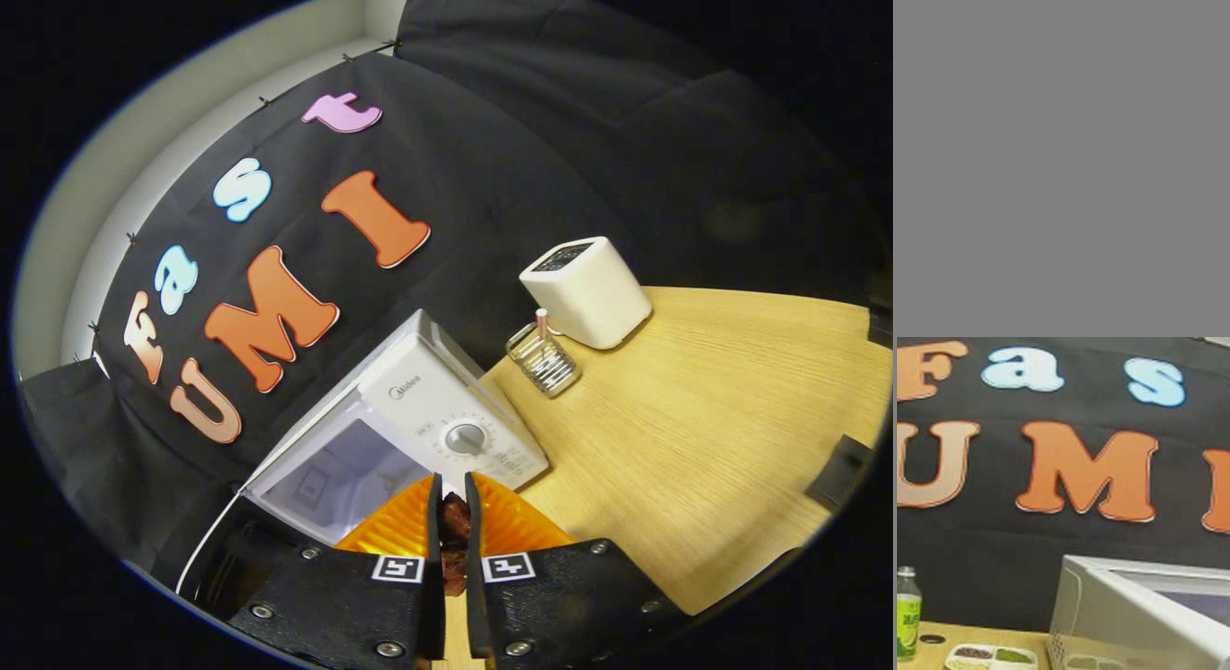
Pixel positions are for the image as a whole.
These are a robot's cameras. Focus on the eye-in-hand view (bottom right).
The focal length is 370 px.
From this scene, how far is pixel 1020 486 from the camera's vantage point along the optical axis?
0.95m

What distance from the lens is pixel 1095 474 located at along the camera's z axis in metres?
0.99

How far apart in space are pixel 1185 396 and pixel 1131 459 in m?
0.34

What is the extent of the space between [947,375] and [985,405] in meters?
0.17

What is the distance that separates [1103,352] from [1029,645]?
37.70 inches

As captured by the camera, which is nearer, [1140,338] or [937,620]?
[937,620]

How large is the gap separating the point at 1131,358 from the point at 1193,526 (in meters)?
0.59

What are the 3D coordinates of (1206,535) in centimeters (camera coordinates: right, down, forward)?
(42.6, 8.4, 101.6)

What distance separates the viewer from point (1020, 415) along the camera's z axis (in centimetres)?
98.6

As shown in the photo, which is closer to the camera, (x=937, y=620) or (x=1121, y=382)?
(x=937, y=620)

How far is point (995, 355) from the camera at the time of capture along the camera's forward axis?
1.02 meters

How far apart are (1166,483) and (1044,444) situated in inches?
14.20

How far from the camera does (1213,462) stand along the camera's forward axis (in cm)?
106.2

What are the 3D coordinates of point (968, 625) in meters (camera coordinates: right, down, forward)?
(-0.242, 0.371, 0.902)

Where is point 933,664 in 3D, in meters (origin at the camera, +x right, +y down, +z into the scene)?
(-0.209, 0.314, 0.539)

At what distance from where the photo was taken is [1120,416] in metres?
1.03

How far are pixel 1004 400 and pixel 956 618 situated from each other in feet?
2.28

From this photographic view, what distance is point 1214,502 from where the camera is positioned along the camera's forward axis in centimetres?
103.7

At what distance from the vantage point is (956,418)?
0.96 meters

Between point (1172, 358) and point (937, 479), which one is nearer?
point (937, 479)

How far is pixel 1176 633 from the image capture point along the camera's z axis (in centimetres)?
18.6
